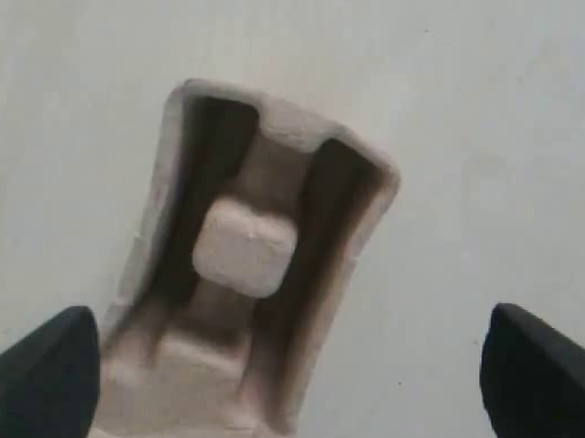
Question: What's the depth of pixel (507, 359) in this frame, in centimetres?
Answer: 11.0 cm

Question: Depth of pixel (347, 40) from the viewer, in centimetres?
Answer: 18.2 cm

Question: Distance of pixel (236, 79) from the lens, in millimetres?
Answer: 187 mm

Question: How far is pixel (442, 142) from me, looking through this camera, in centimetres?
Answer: 18.9 cm

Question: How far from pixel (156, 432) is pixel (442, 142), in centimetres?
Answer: 12.9 cm

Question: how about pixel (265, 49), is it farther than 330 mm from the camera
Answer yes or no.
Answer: no

